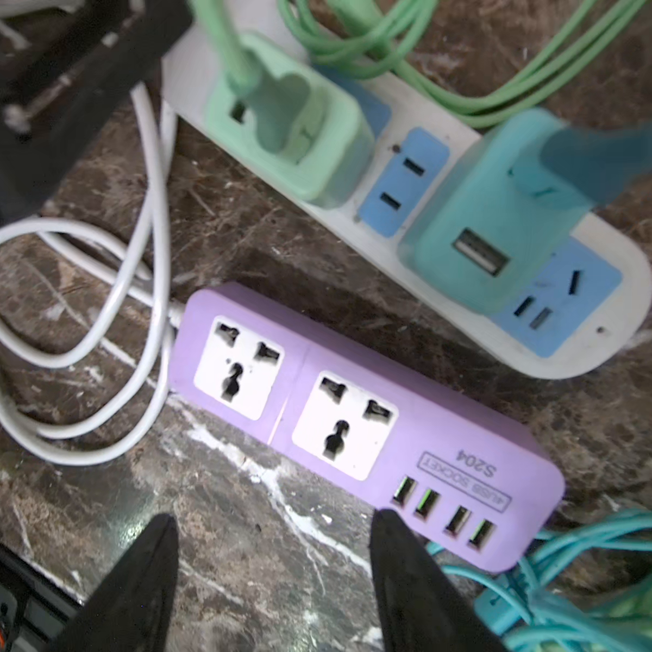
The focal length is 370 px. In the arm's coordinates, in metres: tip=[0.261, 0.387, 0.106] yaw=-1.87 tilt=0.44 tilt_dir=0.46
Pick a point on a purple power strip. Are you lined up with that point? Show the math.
Purple power strip: pixel (504, 446)
Where the gripper would land: (315, 429)
Error right in the picture ≈ 0.070 m
Error up in the picture ≈ 0.002 m
Picture right, in the arm's axes = (cos(yaw), sin(yaw)) = (cos(-1.87), sin(-1.87)) = (-0.295, -0.956)
Picture up, in the arm's axes = (-sin(yaw), cos(yaw)) = (0.956, -0.295)
Move = error right · picture right + error up · picture up = 0.070 · (-0.295, -0.956) + 0.002 · (0.956, -0.295) = (-0.019, -0.068) m
New position = tip + move = (0.261, 0.387) + (-0.019, -0.068) = (0.242, 0.319) m
Length of the move = √((-0.019)² + (-0.068)²) = 0.071 m
Lined up (within 0.02 m)? 0.071 ≥ 0.02, so no
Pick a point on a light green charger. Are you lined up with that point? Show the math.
Light green charger: pixel (318, 142)
Where the gripper would land: (315, 429)
Error right in the picture ≈ 0.008 m
Error up in the picture ≈ 0.092 m
Picture right, in the arm's axes = (cos(yaw), sin(yaw)) = (cos(-1.87), sin(-1.87)) = (-0.295, -0.956)
Picture up, in the arm's axes = (-sin(yaw), cos(yaw)) = (0.956, -0.295)
Move = error right · picture right + error up · picture up = 0.008 · (-0.295, -0.956) + 0.092 · (0.956, -0.295) = (0.086, -0.035) m
New position = tip + move = (0.261, 0.387) + (0.086, -0.035) = (0.347, 0.352) m
Length of the move = √(0.086² + (-0.035)²) = 0.093 m
Lined up (within 0.02 m)? 0.093 ≥ 0.02, so no
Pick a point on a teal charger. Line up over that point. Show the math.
Teal charger: pixel (482, 226)
Where the gripper would land: (315, 429)
Error right in the picture ≈ 0.047 m
Error up in the picture ≈ 0.071 m
Picture right, in the arm's axes = (cos(yaw), sin(yaw)) = (cos(-1.87), sin(-1.87)) = (-0.295, -0.956)
Picture up, in the arm's axes = (-sin(yaw), cos(yaw)) = (0.956, -0.295)
Move = error right · picture right + error up · picture up = 0.047 · (-0.295, -0.956) + 0.071 · (0.956, -0.295) = (0.054, -0.066) m
New position = tip + move = (0.261, 0.387) + (0.054, -0.066) = (0.315, 0.321) m
Length of the move = √(0.054² + (-0.066)²) = 0.085 m
Already lined up (within 0.02 m)? 0.085 ≥ 0.02, so no
